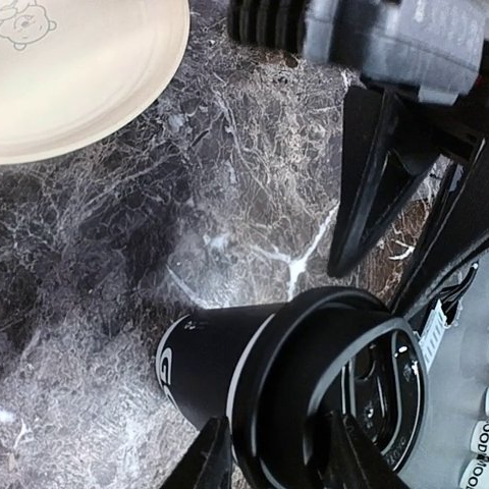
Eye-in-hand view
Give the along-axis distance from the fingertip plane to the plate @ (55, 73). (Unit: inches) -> 4.4 inches.
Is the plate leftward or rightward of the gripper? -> Left.
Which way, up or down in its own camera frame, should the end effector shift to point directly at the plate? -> Up.
